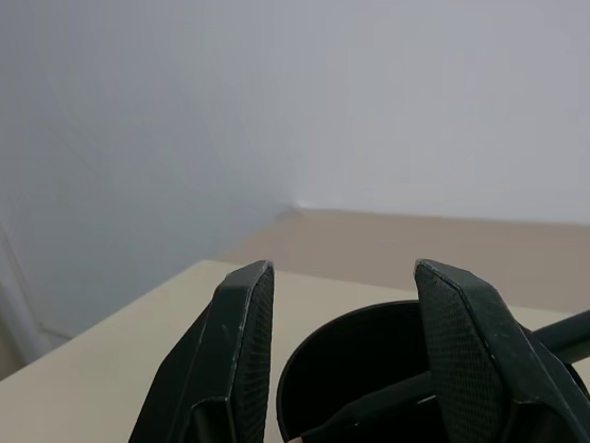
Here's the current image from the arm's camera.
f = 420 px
How far back from the lens is the spot at pixel (423,262)? [mm] Just the number. Answer: 100
the depth at the spot at pixel (238,375)? [mm] Just the number. Answer: 62
Which sits further from the lens, the spot at pixel (488,303) or the spot at pixel (62,169)? Answer: spot at pixel (62,169)
i need the depth for the spot at pixel (495,324)
[mm] Just the number. Answer: 65
What's the range from the camera to the spot at pixel (238,276)? [mm] Just the number. Answer: 85
The spot at pixel (62,169) to the spot at pixel (423,262), how far? [mm] Just the number. Answer: 918
How far is the spot at pixel (189,339) from the spot at pixel (238,276)? [mm] Just the number. Answer: 19
